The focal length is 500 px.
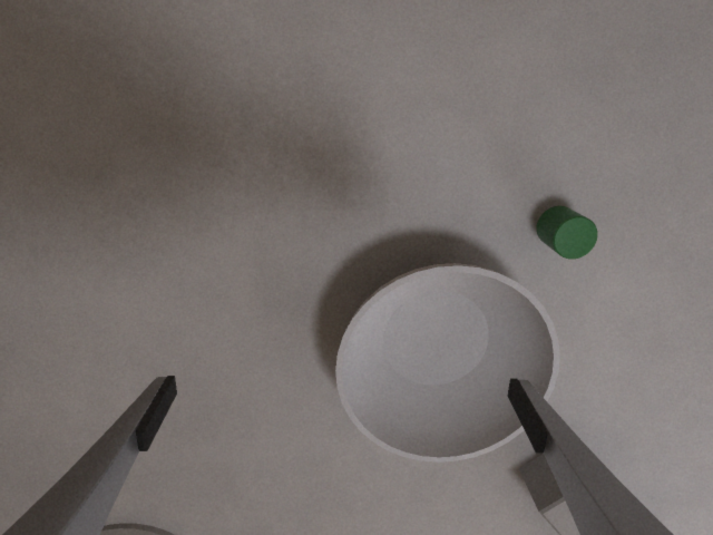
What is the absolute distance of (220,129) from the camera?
23.1 cm

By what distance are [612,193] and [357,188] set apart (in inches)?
4.95

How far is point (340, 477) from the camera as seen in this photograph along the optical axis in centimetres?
30.1

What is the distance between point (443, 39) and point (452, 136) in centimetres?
4.2

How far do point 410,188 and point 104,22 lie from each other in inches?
6.02

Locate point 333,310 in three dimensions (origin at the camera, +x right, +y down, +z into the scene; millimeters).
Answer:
(-12, 23, 263)

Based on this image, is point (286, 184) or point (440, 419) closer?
point (286, 184)

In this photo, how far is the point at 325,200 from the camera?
24.3 cm

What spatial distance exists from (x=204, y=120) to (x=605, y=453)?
0.957ft

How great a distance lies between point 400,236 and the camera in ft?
0.822

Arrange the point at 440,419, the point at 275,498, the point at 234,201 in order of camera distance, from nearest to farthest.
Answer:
the point at 234,201, the point at 440,419, the point at 275,498

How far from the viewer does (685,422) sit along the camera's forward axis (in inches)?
11.58

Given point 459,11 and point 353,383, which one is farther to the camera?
point 353,383

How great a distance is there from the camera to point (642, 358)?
0.913 ft

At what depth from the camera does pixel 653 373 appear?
0.282m

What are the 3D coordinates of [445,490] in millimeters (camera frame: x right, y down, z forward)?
(54, 137, 307)

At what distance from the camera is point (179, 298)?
25.9 cm
